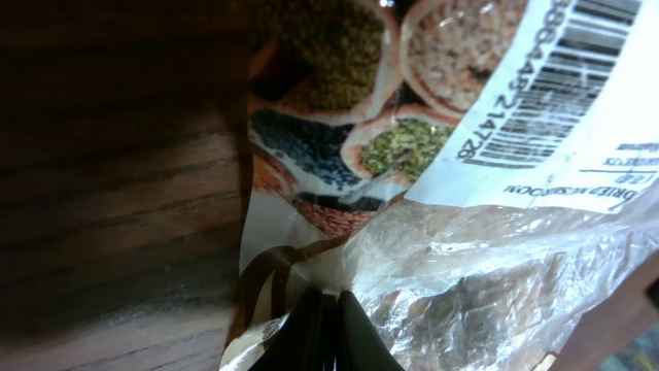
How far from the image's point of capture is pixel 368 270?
0.093 meters

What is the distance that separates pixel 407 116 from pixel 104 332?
0.074 metres

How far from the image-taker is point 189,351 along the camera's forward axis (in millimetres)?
82

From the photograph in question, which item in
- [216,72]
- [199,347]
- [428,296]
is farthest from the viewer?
[428,296]

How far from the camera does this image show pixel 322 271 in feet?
0.282

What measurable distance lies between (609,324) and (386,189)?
1.568 ft

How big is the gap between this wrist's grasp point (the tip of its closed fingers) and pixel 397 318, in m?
0.031

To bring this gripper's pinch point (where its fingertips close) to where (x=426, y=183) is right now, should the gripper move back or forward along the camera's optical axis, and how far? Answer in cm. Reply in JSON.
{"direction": "back", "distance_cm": 1.7}

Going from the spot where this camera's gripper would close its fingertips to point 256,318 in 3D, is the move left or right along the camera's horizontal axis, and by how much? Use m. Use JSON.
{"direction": "left", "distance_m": 0.018}

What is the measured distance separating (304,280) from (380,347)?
0.029 m

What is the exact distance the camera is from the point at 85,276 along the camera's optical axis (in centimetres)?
6.0

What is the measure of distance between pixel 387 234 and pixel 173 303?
5.3 centimetres

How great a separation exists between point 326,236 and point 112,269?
1.71 inches

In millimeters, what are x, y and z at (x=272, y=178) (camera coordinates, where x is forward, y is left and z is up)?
(66, 12, 2)

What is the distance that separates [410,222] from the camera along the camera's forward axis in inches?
3.44

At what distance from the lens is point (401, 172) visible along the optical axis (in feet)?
0.237

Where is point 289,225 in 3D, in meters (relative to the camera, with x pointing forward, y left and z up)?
(0.075, 0.009, -0.009)

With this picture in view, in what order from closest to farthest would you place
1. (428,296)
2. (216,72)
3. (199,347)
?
(216,72)
(199,347)
(428,296)

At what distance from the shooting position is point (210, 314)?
0.259 ft

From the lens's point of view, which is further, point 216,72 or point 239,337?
point 239,337

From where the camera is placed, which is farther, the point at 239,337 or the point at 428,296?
the point at 428,296

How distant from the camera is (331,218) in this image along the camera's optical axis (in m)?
0.075

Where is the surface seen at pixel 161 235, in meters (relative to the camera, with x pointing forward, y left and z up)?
(0.063, 0.032, -0.009)

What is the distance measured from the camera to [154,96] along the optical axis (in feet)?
0.168

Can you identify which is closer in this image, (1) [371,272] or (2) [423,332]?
(1) [371,272]

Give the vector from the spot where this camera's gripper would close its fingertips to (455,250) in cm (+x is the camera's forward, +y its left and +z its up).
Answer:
(0.8, -4.0, 1.4)
